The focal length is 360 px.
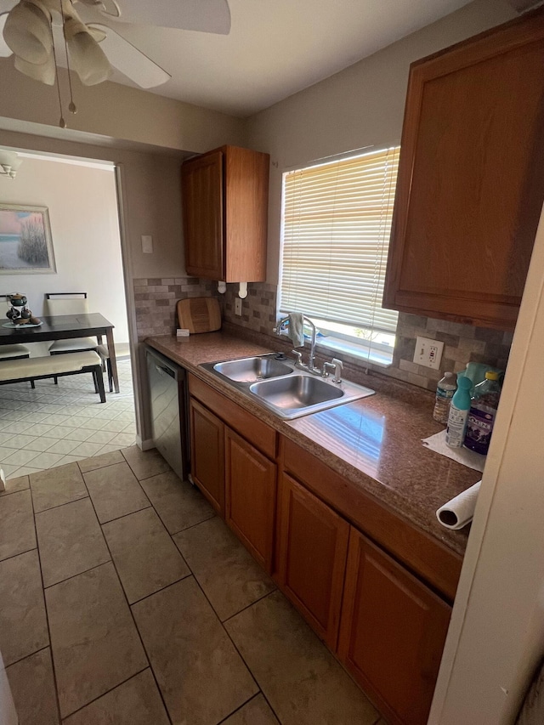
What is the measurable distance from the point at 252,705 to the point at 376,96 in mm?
2445

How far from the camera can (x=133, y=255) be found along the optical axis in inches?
95.3

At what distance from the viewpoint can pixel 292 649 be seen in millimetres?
1425

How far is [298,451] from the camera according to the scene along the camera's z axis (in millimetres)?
1317

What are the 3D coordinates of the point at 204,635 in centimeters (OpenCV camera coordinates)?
(-28, 111, 147)

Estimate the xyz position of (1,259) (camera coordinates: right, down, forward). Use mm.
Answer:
(-3108, -1181, 4129)

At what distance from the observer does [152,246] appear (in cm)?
248

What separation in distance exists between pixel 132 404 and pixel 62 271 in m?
2.16

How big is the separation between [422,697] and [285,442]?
0.82 meters

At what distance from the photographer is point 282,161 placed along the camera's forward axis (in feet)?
7.02

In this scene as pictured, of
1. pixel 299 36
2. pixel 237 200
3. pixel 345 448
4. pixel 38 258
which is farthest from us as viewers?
pixel 38 258

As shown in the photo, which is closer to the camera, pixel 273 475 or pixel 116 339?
pixel 273 475

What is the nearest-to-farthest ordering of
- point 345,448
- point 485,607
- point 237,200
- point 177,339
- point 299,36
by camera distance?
point 485,607 < point 345,448 < point 299,36 < point 237,200 < point 177,339

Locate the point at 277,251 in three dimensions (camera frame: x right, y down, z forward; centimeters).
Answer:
(4, -71, 229)

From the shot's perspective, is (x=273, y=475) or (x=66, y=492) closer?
(x=273, y=475)

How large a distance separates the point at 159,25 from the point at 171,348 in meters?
1.56

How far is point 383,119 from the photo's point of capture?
1.57m

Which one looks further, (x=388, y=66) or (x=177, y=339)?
(x=177, y=339)

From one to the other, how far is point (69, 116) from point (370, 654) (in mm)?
2674

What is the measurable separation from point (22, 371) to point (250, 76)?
3.07 meters

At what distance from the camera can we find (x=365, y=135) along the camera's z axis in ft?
5.42

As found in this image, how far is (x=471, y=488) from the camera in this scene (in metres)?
0.89

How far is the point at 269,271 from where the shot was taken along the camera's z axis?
2.37 metres
